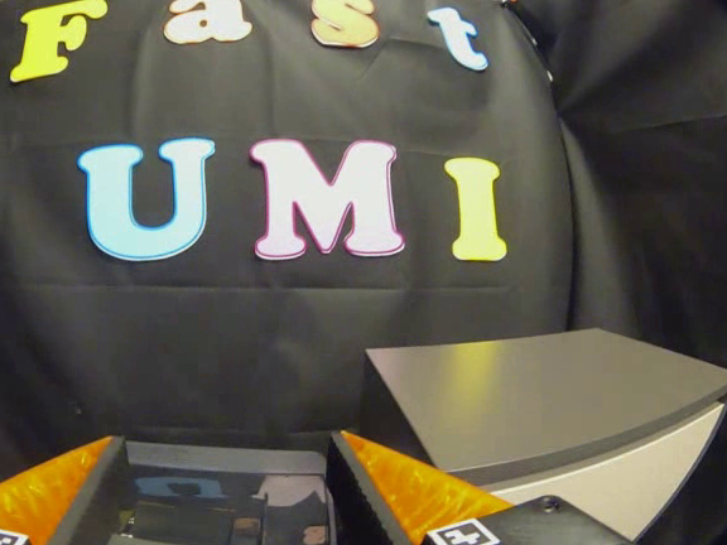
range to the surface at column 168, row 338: 81.6cm.
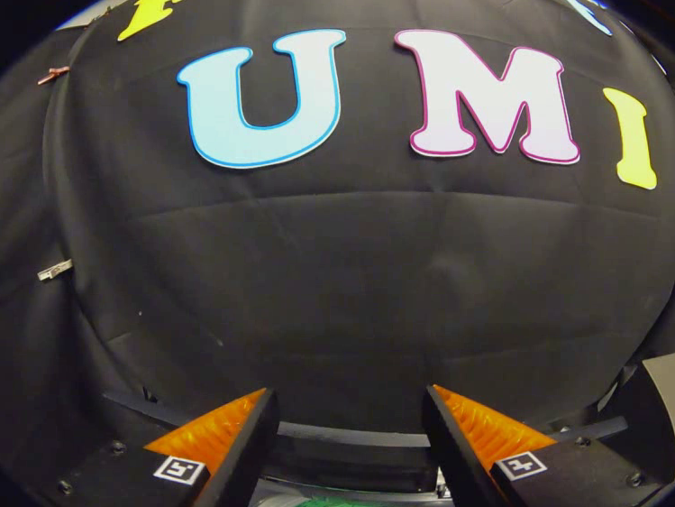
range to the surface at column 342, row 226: 51.1cm.
